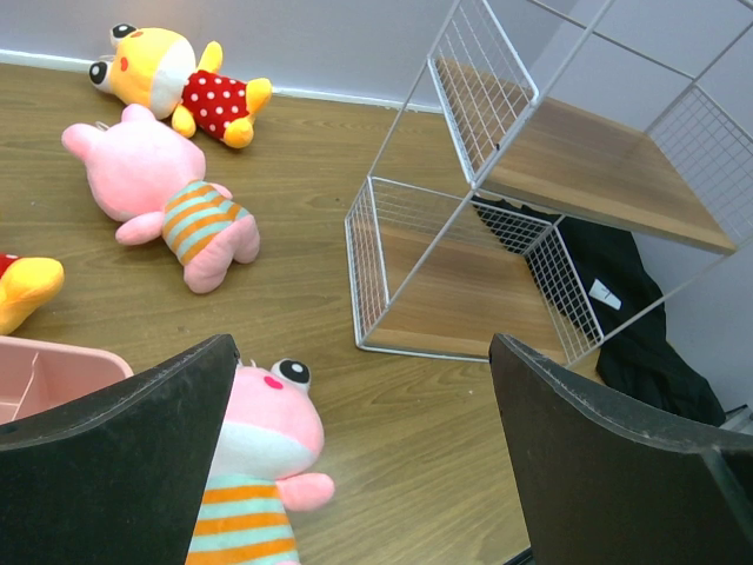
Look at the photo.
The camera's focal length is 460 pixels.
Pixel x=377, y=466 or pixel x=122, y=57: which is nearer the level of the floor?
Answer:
pixel x=377, y=466
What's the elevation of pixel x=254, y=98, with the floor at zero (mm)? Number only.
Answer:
62
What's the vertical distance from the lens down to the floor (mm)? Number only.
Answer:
414
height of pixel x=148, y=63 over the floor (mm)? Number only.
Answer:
72
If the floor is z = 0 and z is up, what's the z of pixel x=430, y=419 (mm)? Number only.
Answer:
0
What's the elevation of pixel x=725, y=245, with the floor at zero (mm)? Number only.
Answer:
254
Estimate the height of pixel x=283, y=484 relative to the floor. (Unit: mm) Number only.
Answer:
62
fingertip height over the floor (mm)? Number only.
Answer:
293
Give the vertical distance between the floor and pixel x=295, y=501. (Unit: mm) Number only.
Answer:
61
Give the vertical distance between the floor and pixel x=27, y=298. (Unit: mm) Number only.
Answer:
54
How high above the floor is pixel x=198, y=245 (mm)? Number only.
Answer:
56
